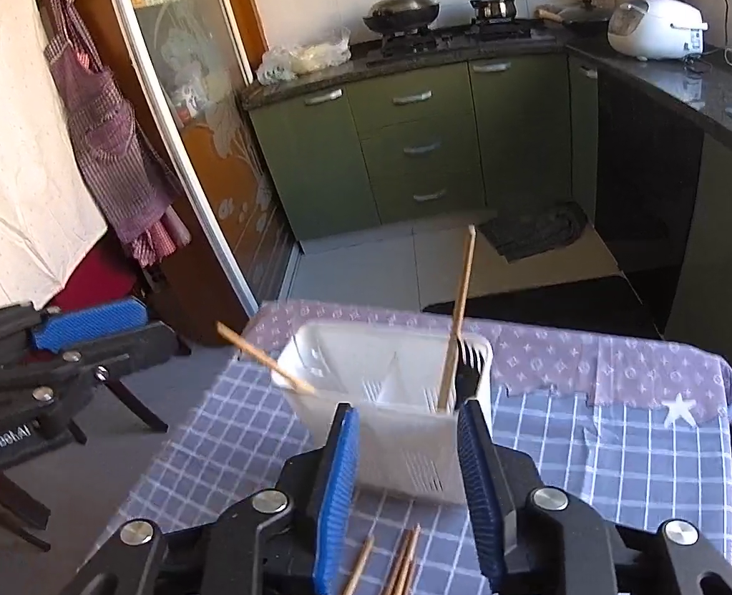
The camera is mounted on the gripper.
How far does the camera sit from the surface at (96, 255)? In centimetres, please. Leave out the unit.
126
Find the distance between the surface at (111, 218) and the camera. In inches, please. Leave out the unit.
46
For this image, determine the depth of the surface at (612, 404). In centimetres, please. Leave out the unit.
37
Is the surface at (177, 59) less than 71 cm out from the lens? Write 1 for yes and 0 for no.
0
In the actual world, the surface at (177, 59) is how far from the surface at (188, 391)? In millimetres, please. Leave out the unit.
1180
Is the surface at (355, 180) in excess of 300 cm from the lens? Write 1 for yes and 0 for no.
0
